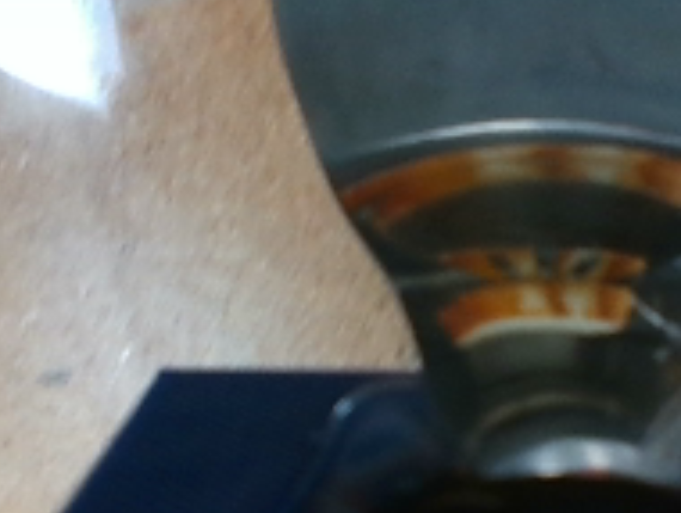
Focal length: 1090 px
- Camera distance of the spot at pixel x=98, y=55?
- 24.2 cm.
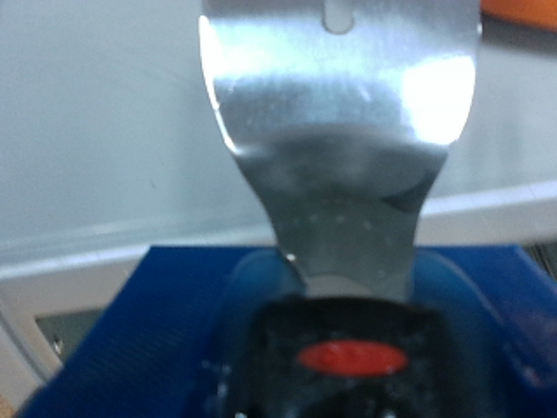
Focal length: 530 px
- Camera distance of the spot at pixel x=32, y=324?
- 20.3 cm.
